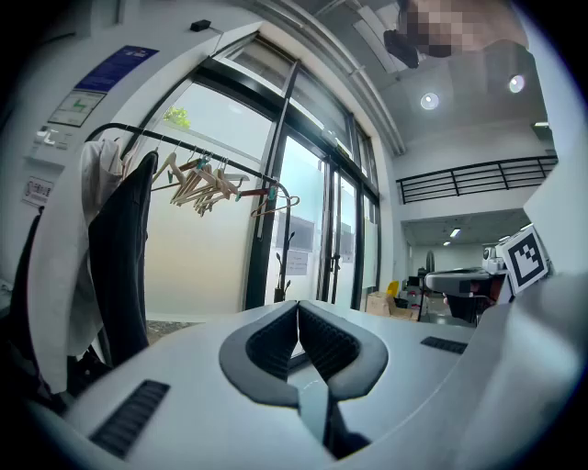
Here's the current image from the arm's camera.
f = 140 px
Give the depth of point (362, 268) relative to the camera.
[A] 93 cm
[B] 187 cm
B
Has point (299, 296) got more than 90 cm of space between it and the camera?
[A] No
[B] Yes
B
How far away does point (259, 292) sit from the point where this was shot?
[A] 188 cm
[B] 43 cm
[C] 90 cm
C
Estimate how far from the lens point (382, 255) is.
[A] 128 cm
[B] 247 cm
B
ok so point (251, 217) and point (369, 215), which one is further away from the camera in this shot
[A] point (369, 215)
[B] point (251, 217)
A
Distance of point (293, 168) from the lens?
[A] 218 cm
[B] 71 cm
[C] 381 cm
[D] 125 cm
D
